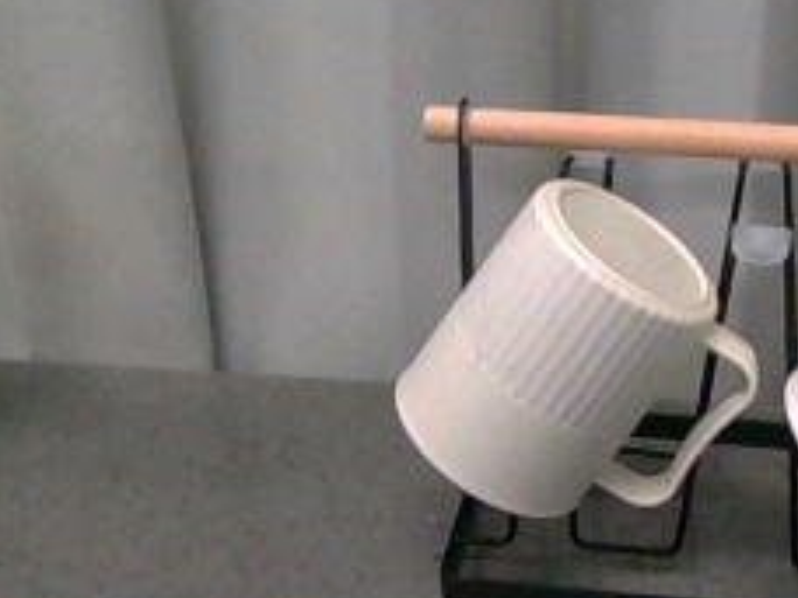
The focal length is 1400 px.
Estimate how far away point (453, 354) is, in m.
0.487
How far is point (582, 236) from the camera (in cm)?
47.5
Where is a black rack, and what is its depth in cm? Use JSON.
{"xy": [750, 554], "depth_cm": 56.9}
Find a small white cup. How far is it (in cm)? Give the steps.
Pixel: (582, 319)
Edge pixels: (489, 501), (680, 247)
Size in the image = √((680 − 489)² + (501 − 247)²) = 318 px
Real size ≈ 11.4 cm
Depth = focal length × real size / size in the image = 1400 × 11.4 / 318 = 50.2 cm
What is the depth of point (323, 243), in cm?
67.0
